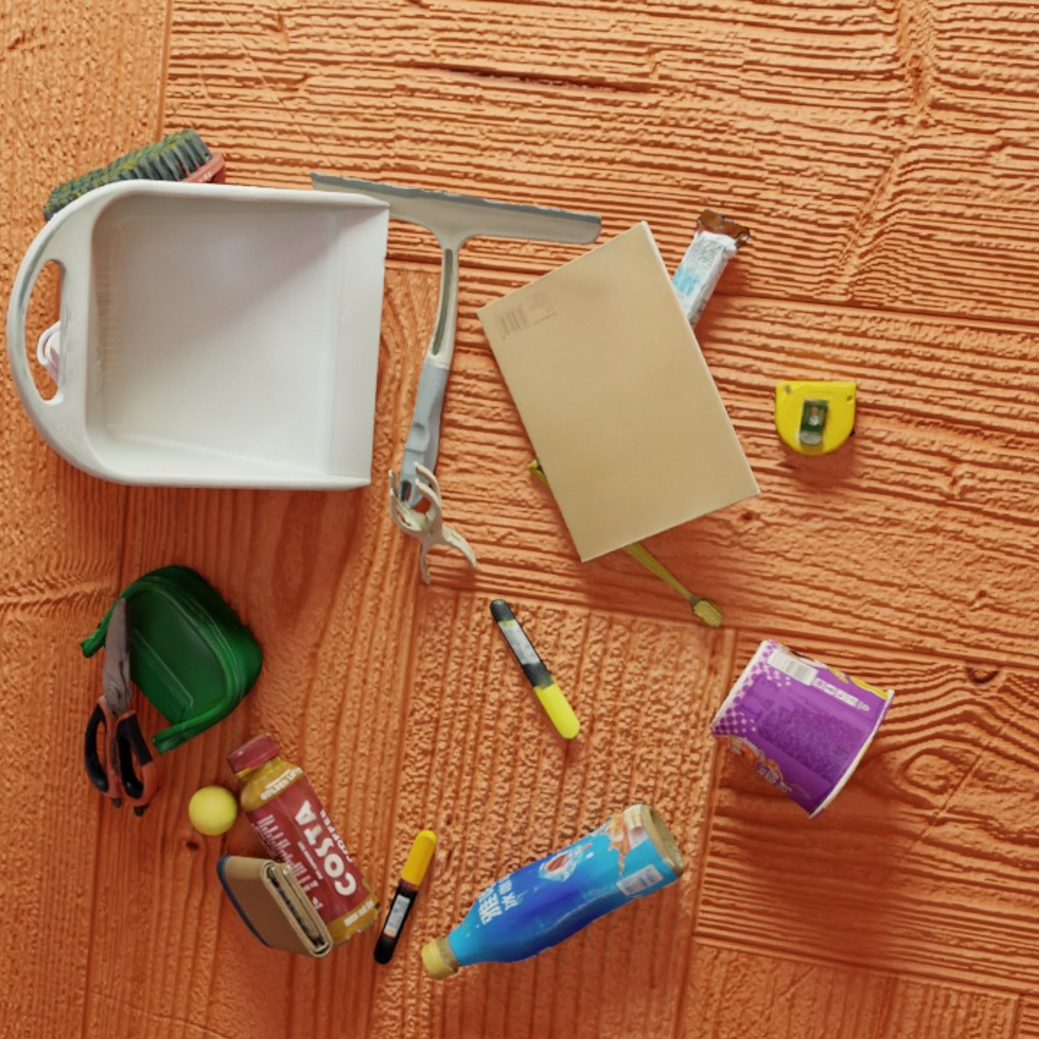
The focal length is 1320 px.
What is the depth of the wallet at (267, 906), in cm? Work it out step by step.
Edge pixels: (219, 858), (329, 951)
True size across the view ≈ 11.5 cm
Apparent size = √((329 - 219)² + (951 - 858)²) = 144 px
Depth = focal length · true size / apparent size = 1320 · 11.5 / 144 = 105.4 cm
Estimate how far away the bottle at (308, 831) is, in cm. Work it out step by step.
Edge pixels: (231, 752), (341, 943)
True size across the view ≈ 17.8 cm
Apparent size = √((341 - 231)² + (943 - 752)²) = 220 px
Depth = focal length · true size / apparent size = 1320 · 17.8 / 220 = 106.8 cm
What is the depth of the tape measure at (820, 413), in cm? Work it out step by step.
Edge pixels: (774, 418), (855, 418)
True size across the view ≈ 6.0 cm
Apparent size = 855 - 774 = 81 px
Depth = focal length · true size / apparent size = 1320 · 6.0 / 81 = 97.8 cm
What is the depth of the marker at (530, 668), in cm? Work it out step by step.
Edge pixels: (494, 599), (574, 737)
True size across the view ≈ 12.6 cm
Apparent size = √((574 - 494)² + (737 - 599)²) = 160 px
Depth = focal length · true size / apparent size = 1320 · 12.6 / 160 = 104.0 cm
